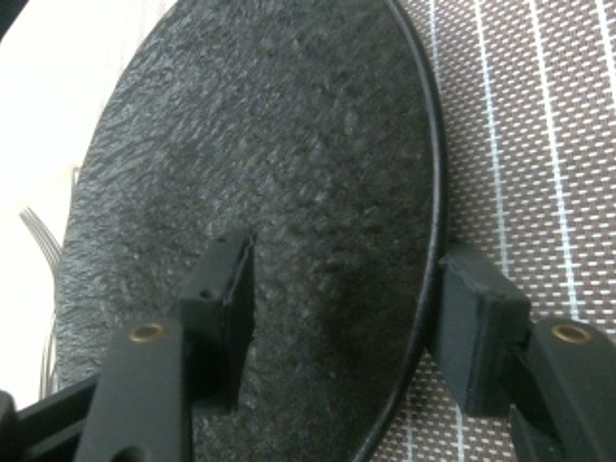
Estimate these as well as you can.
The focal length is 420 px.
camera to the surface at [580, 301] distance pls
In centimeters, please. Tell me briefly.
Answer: The depth of the surface at [580, 301] is 9.0 centimetres.
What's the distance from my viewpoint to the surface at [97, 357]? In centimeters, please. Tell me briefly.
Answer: The depth of the surface at [97, 357] is 18.2 centimetres.
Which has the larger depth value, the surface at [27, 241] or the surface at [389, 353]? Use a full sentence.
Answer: Between the surface at [389, 353] and the surface at [27, 241], the one that lies farther from the camera is the surface at [27, 241].
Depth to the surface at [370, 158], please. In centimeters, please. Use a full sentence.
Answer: Along the camera's viewing axis, the surface at [370, 158] is 10.8 centimetres out.
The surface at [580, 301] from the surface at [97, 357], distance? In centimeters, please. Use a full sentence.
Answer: In the real scene, the surface at [580, 301] and the surface at [97, 357] are separated by 18.2 centimetres, point to point.
